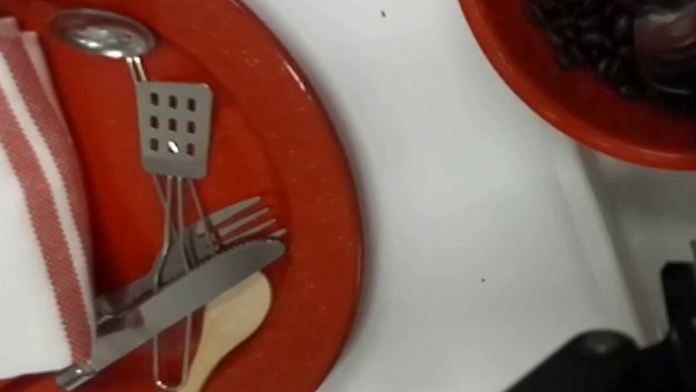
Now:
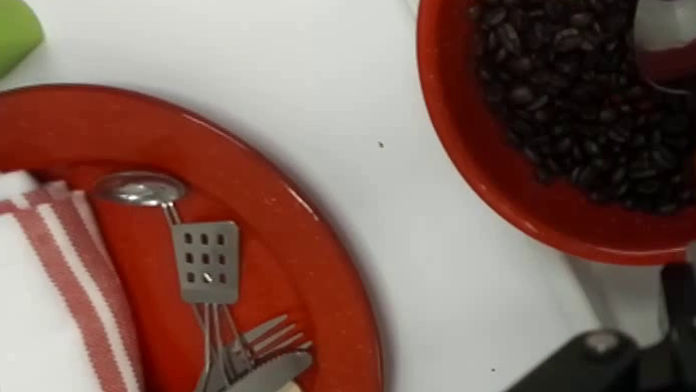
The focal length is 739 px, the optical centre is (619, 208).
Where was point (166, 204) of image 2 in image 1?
[132, 57]
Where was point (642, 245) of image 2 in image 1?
[674, 146]
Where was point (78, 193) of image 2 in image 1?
[29, 35]
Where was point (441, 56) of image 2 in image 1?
out of view
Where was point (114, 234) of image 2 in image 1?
[68, 85]
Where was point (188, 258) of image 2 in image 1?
[153, 122]
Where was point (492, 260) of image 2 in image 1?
[495, 158]
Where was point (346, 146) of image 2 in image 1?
[344, 11]
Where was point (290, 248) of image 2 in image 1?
[270, 120]
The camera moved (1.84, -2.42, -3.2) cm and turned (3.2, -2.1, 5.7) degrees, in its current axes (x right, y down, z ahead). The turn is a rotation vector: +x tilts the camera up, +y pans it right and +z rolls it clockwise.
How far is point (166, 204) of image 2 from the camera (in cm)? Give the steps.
In image 1: (132, 57)
Lens distortion: small
With the camera's turn undone = (132, 57) rotated by (-3.2, 2.1, -5.7) degrees = (163, 149)
Shift in y = 149 - 204 = -55 px
Pixels from centre = 149 - 208 = -59 px
Depth = (focal length · move down - pixels from centre · move ahead) / shift = (739 · (-2.42) - (-59) · (-3.2)) / (-55) = (-1788.38 - 188.8) / (-55) = -1977.18 / (-55) = 35.9 cm
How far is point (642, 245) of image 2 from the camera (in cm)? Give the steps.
In image 1: (674, 146)
Lens distortion: small
With the camera's turn undone = (674, 146) rotated by (-3.2, 2.1, -5.7) degrees = (697, 181)
Shift in y = 181 - 245 = -64 px
Pixels from centre = 181 - 208 = -27 px
Depth = (focal length · move down - pixels from centre · move ahead) / shift = (739 · (-2.42) - (-27) · (-3.2)) / (-64) = (-1788.38 - 86.4) / (-64) = -1874.78 / (-64) = 29.3 cm
